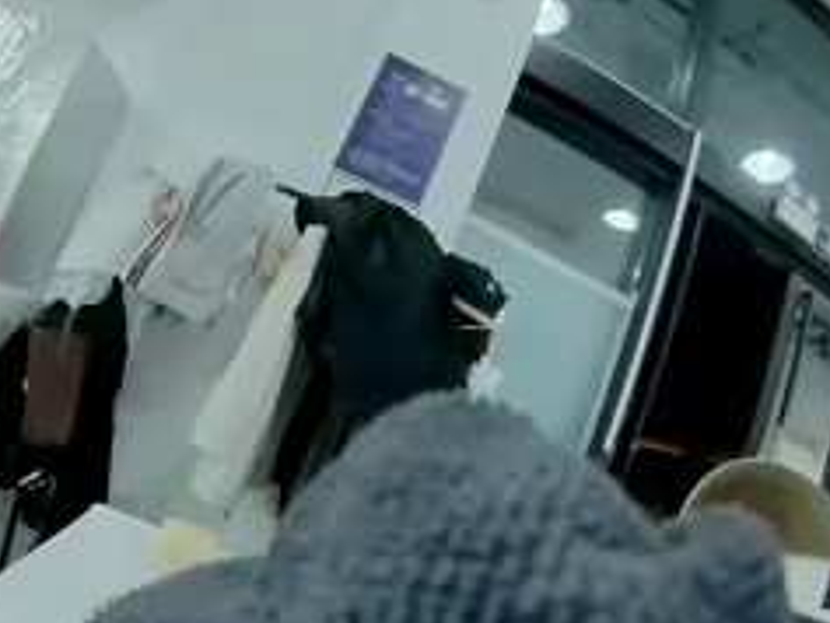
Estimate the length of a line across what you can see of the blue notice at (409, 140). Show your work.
Real size ≈ 29.4 cm
Opposite edges: (357, 113), (441, 156)
Apparent size = √((441 - 357)² + (156 - 113)²) = 94 px
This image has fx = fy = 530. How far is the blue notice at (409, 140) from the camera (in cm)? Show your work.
Depth = focal length · real size / apparent size = 530 · 29.4 / 94 = 165.8 cm
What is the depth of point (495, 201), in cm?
206.7
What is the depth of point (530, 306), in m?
2.02
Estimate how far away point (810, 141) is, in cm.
245.6
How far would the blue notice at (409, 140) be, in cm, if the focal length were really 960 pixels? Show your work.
Depth = focal length · real size / apparent size = 960 · 29.4 / 94 = 300.3 cm
